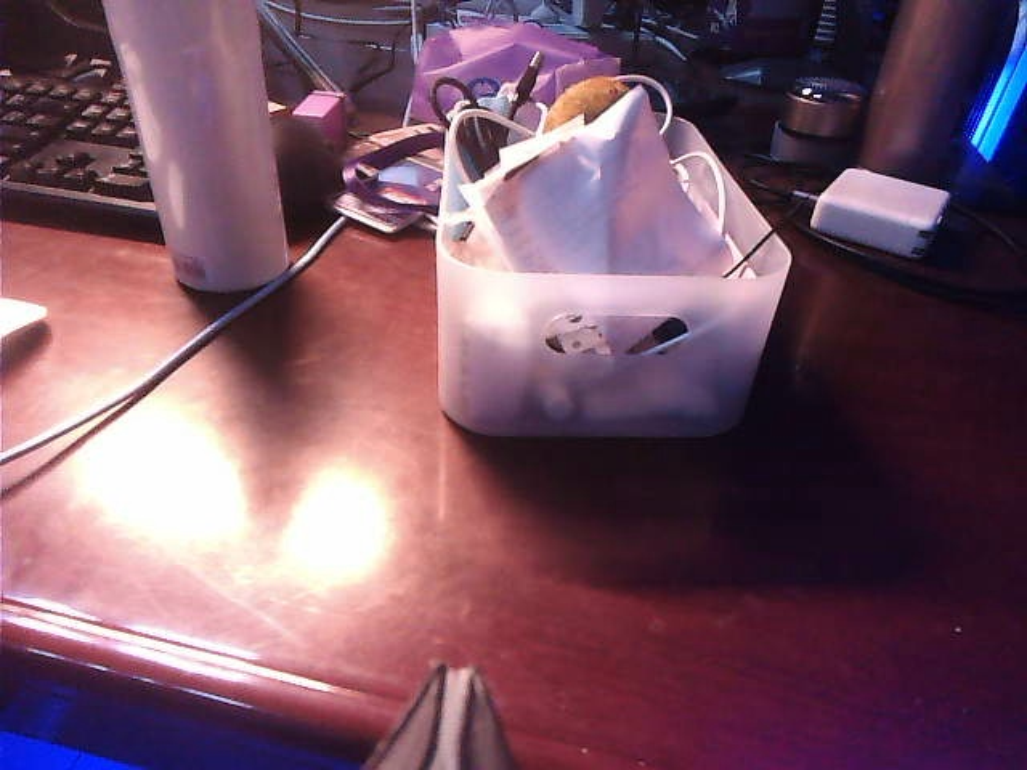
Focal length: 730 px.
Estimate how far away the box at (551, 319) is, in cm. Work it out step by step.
Real size ≈ 14.2 cm
Edges: (438, 298), (758, 359)
Apparent size = sqrt((758 - 438)^2 + (359 - 298)^2) = 326 px
Depth = focal length * real size / apparent size = 730 * 14.2 / 326 = 31.8 cm
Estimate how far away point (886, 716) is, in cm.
23.6
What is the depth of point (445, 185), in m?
0.377
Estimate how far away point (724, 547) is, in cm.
28.9
